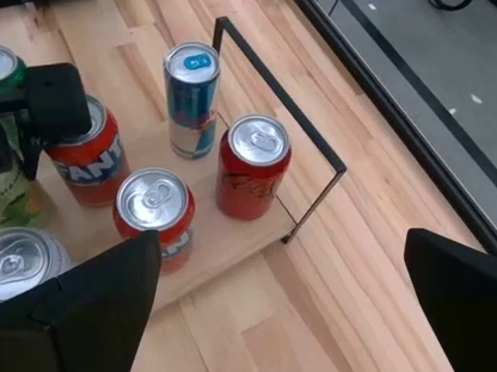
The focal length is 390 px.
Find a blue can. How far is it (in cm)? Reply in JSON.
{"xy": [191, 97], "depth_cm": 36.6}
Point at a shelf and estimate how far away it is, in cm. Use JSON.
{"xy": [232, 228], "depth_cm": 42.9}
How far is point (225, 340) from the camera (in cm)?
41.6
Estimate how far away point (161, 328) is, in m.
0.412
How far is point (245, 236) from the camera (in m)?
0.427
